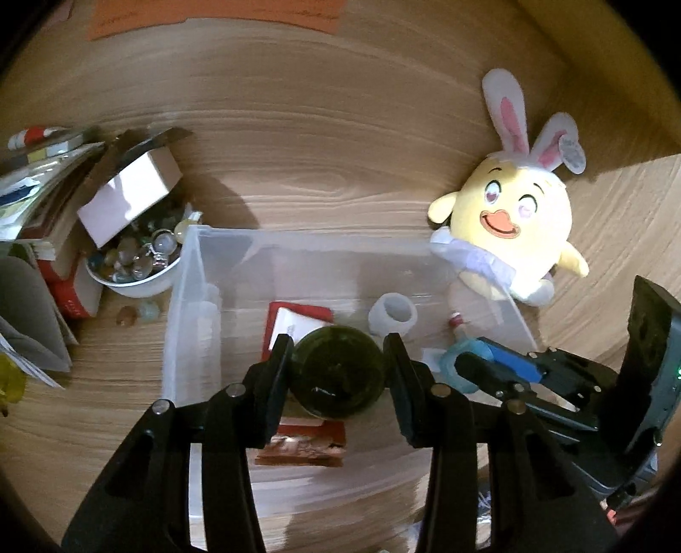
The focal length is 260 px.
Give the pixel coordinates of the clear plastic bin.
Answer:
(187, 272)

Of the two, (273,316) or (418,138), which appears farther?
(418,138)

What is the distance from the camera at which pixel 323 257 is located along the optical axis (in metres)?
0.19

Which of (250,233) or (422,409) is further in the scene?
(250,233)

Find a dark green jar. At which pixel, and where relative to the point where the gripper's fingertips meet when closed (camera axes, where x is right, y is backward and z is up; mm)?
[336,374], offset (-1, 29, -6)

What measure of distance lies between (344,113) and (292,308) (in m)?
0.18

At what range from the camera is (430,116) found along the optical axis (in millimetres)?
231

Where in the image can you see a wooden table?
[340,141]

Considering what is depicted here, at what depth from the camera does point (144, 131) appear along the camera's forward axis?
0.15 m

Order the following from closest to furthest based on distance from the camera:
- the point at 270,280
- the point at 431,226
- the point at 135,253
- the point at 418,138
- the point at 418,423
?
the point at 418,423 → the point at 135,253 → the point at 270,280 → the point at 418,138 → the point at 431,226

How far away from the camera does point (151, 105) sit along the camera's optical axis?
0.14m

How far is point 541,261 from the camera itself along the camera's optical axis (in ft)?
0.73

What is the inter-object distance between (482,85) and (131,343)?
427 mm

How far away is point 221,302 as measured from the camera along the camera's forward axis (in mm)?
198

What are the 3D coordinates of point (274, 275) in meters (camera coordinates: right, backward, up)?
(-0.050, -0.197, -0.001)

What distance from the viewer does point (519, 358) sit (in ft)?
0.46

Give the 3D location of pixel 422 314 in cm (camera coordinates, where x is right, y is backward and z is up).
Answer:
(8.5, -25.9, -4.0)

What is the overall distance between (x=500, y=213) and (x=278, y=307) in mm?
243

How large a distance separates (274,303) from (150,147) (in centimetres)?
15.8

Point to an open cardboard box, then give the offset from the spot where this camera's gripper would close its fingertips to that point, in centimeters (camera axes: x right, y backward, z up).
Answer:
(136,192), offset (-13.1, 0.6, 8.8)

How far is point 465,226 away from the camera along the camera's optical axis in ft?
0.91
